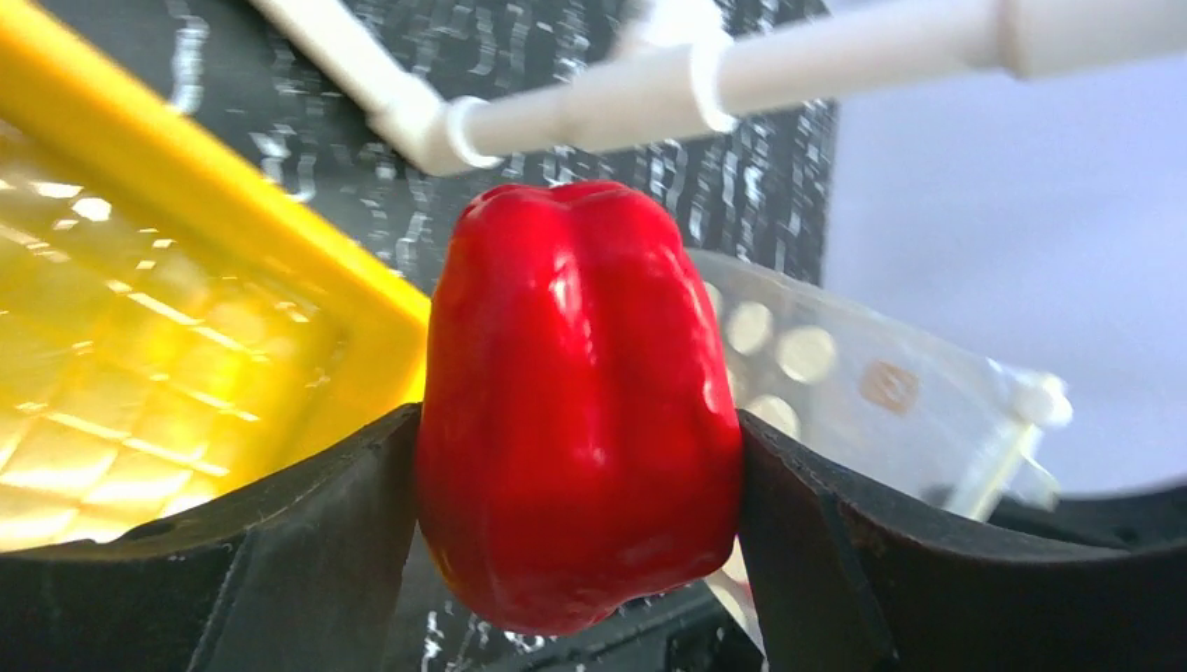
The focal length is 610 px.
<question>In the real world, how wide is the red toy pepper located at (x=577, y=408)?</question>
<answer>About 0.060 meters.</answer>
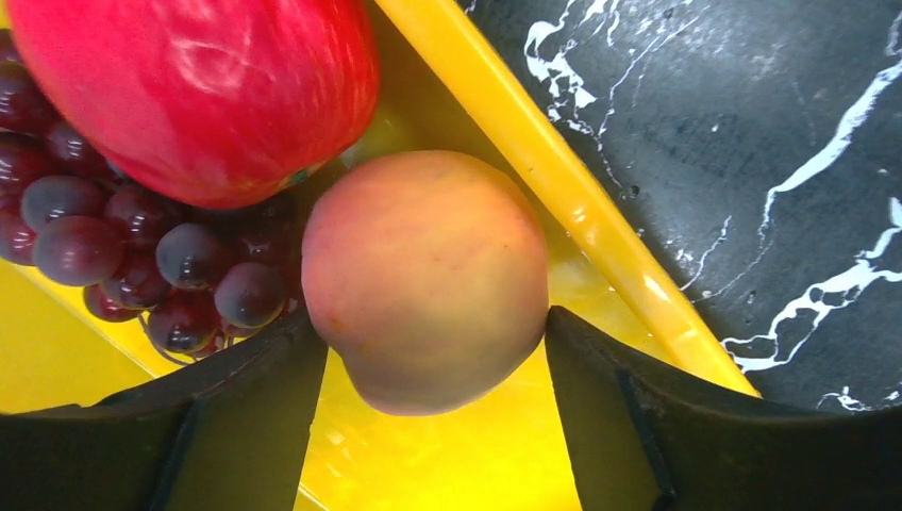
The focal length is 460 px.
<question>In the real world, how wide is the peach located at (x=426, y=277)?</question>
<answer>About 0.066 meters.</answer>
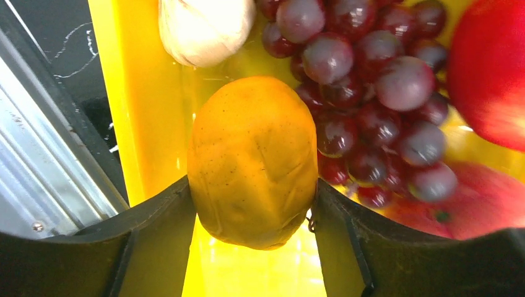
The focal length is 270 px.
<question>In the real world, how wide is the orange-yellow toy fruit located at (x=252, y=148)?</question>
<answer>About 0.055 meters.</answer>
